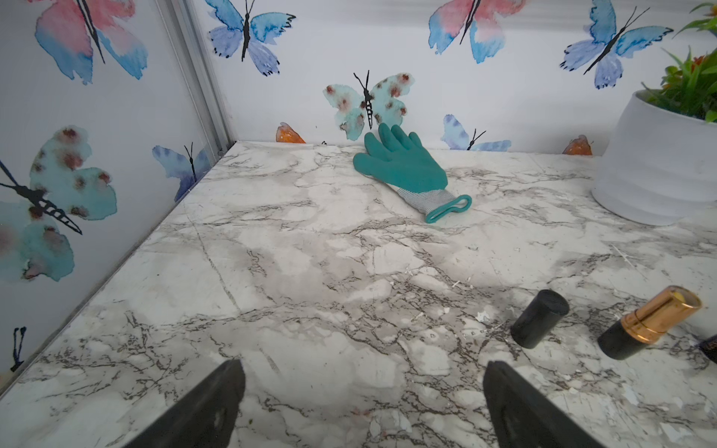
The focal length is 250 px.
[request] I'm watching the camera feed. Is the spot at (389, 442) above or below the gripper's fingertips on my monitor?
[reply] Below.
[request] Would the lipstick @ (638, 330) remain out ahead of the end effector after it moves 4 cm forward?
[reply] Yes.
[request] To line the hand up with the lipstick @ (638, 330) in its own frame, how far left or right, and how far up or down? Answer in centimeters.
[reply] Right: 19.1 cm / down: 4.9 cm.
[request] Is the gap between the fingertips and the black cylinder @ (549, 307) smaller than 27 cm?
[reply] Yes.
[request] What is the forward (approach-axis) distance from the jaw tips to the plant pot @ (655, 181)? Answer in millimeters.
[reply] ~191 mm.
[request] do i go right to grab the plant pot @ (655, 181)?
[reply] Yes.
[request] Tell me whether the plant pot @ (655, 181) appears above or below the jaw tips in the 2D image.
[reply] Above.
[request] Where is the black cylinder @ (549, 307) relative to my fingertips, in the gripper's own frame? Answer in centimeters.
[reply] Right: 12.7 cm / down: 3.3 cm / forward: 6.7 cm.
